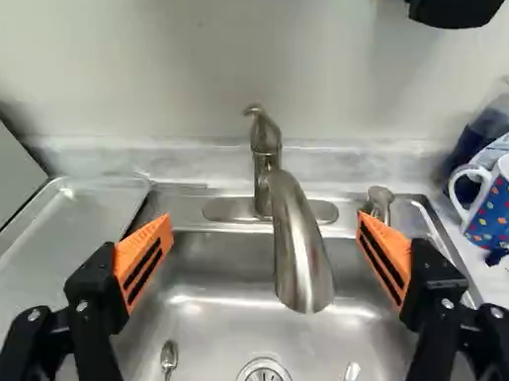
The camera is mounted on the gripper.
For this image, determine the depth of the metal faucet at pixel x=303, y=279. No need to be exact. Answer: 186 mm.
